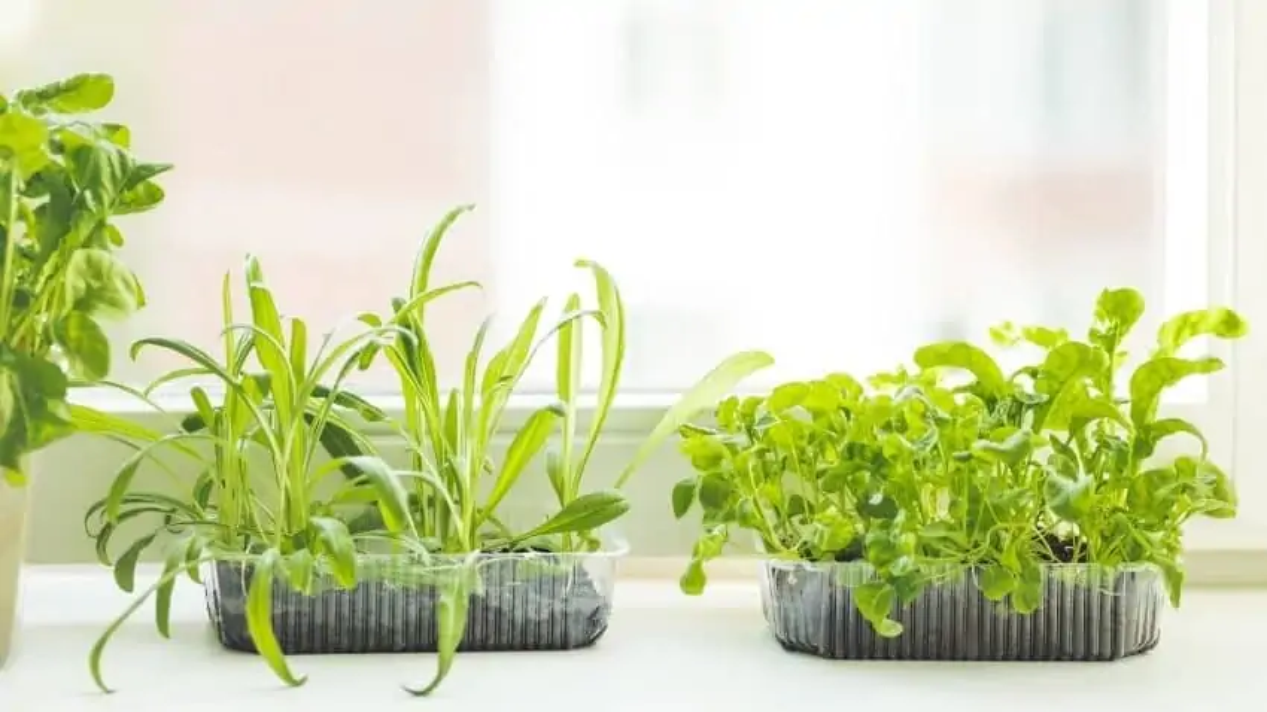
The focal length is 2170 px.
[request] How much length does the plant pot rim located at (450,559) have? A rough figure will do.
[reply] 182 mm
[request] How much length does the clear plastic tray located at (415,596) have? A rough figure will do.
[reply] 164 mm
